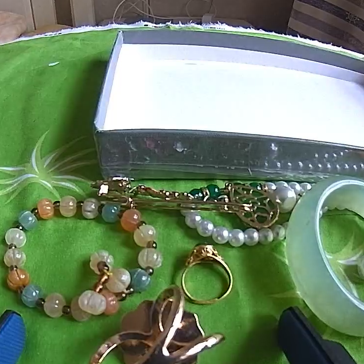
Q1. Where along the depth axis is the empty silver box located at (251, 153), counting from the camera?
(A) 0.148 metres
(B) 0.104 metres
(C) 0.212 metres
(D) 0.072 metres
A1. (A)

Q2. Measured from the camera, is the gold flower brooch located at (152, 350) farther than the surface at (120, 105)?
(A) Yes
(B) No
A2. (B)

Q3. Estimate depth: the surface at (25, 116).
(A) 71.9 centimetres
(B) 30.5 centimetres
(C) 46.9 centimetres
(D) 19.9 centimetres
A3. (D)

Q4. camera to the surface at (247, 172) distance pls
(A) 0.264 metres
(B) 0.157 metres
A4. (B)

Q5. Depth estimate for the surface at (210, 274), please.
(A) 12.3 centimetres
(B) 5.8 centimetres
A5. (A)

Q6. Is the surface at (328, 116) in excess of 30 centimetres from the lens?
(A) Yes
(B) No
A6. (B)

